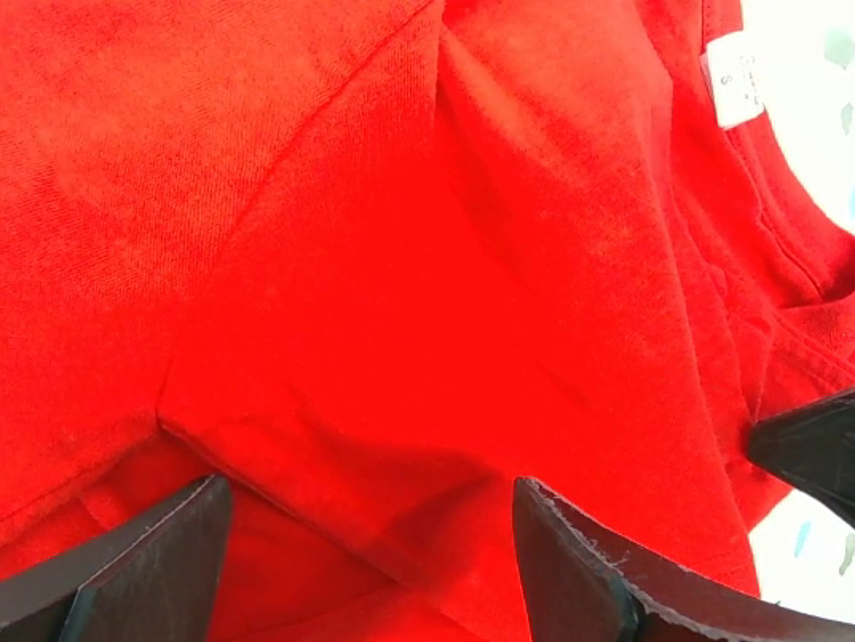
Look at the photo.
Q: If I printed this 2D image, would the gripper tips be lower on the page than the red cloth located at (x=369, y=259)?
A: Yes.
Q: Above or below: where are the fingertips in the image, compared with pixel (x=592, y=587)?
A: Above.
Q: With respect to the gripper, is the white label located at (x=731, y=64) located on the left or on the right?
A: right
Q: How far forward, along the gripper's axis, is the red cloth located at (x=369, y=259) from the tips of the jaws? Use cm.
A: 3.7
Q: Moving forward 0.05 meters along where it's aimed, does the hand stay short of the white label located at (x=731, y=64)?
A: Yes.
